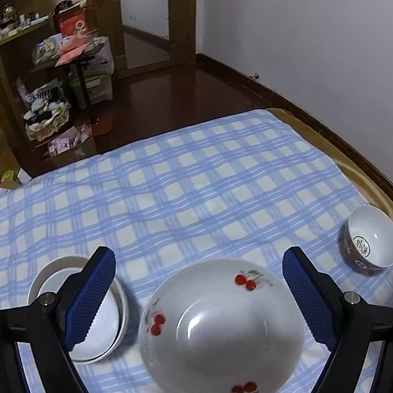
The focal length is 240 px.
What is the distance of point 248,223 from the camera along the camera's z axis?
1.159ft

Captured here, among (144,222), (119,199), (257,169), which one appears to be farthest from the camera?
(257,169)

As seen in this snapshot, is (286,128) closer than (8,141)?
Yes

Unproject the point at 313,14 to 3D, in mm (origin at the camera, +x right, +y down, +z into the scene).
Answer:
(622, -955, 852)

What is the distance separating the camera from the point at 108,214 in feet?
1.199

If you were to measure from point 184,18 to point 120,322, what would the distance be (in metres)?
2.139

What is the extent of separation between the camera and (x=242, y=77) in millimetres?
1599

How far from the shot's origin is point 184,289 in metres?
0.271

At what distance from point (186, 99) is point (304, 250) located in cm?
143.6

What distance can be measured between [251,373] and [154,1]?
2.171 meters

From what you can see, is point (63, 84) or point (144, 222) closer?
point (144, 222)

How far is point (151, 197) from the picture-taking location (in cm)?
39.3

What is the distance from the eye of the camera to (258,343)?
0.781ft

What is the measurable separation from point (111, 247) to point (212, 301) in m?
0.168

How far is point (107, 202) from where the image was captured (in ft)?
1.250

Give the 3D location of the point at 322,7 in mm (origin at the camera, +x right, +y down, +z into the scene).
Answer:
(647, -960, 780)

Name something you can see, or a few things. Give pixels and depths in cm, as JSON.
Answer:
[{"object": "small bowl", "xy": [371, 242], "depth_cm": 31.7}, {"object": "cherry plate", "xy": [222, 334], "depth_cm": 25.1}, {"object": "blue-and-white checked cloth", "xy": [172, 197], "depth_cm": 39.4}]

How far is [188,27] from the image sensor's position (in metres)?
1.667
